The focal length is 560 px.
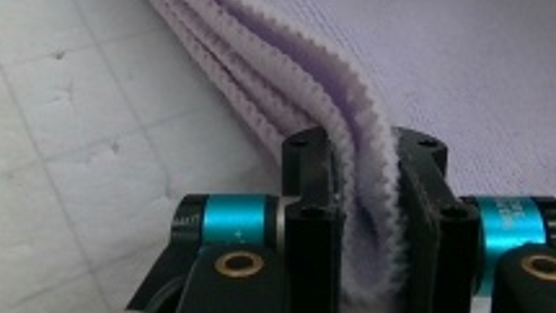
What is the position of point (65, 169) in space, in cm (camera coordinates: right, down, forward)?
(-4.0, 0.2, 10.9)

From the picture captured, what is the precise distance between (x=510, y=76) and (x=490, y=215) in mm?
82

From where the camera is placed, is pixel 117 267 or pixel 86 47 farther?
pixel 86 47

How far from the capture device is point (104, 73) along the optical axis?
12.2cm

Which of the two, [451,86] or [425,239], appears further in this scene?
[451,86]

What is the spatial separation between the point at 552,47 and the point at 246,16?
10.5 centimetres

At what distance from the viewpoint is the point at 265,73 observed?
10.0cm

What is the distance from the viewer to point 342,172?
91mm

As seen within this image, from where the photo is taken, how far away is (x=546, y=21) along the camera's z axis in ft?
0.539

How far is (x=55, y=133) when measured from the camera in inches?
4.41

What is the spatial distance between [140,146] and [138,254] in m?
0.023

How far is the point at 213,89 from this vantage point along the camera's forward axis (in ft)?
0.393

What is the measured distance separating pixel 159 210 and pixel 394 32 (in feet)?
0.234

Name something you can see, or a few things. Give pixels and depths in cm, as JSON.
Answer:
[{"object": "towel", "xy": [365, 215], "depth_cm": 9.1}]

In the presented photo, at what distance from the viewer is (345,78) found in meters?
0.093

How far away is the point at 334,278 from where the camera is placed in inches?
2.96

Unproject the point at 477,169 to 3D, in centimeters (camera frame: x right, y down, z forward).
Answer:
(4.3, 0.3, 12.0)

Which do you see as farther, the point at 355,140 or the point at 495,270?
the point at 355,140
